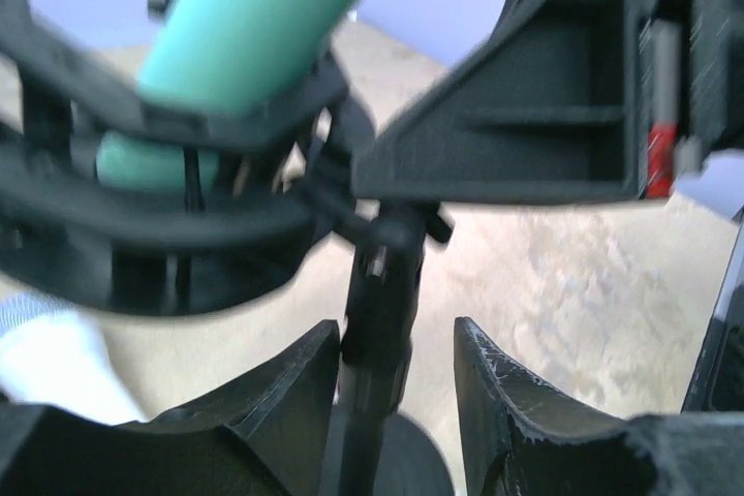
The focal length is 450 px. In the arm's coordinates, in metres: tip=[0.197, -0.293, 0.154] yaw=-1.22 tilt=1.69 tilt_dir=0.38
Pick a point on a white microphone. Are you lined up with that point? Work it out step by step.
White microphone: at (48, 367)
Where the gripper would land if it went straight down: (397, 327)
Gap right in the image ≈ -0.154 m
Gap up in the image ≈ 0.028 m, ignoring height (the point only appears below the landing spot because of the viewpoint)
Image right, in the arm's axes = (cos(yaw), sin(yaw)) = (cos(-1.22), sin(-1.22)) = (0.344, -0.939)
Image up, in the arm's axes = (-sin(yaw), cos(yaw)) = (0.939, 0.344)
Move = gap right × image right + gap up × image up = -0.154 × (0.344, -0.939) + 0.028 × (0.939, 0.344) = (-0.027, 0.154) m
Goal = tip + move = (0.197, -0.293) + (-0.027, 0.154) = (0.170, -0.139) m
Distance to move = √((-0.027)² + 0.154²) = 0.156 m
Lined up (within 0.02 m)? 0.156 ≥ 0.02, so no
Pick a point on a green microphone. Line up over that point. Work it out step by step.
Green microphone: at (236, 51)
Where the gripper would land if it went straight down: (397, 327)
Gap right in the image ≈ -0.050 m
Gap up in the image ≈ 0.003 m
Image right, in the arm's axes = (cos(yaw), sin(yaw)) = (cos(-1.22), sin(-1.22)) = (0.344, -0.939)
Image up, in the arm's axes = (-sin(yaw), cos(yaw)) = (0.939, 0.344)
Move = gap right × image right + gap up × image up = -0.050 × (0.344, -0.939) + 0.003 × (0.939, 0.344) = (-0.014, 0.048) m
Goal = tip + move = (0.197, -0.293) + (-0.014, 0.048) = (0.183, -0.245) m
Distance to move = √((-0.014)² + 0.048²) = 0.050 m
Lined up already (within 0.02 m)? 0.050 ≥ 0.02, so no
